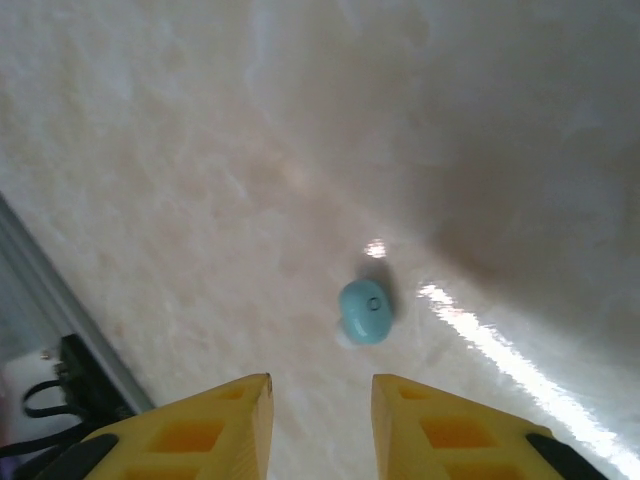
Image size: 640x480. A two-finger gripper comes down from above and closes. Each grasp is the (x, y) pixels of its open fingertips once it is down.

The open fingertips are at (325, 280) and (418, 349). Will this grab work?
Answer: Yes

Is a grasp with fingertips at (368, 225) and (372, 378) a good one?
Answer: Yes

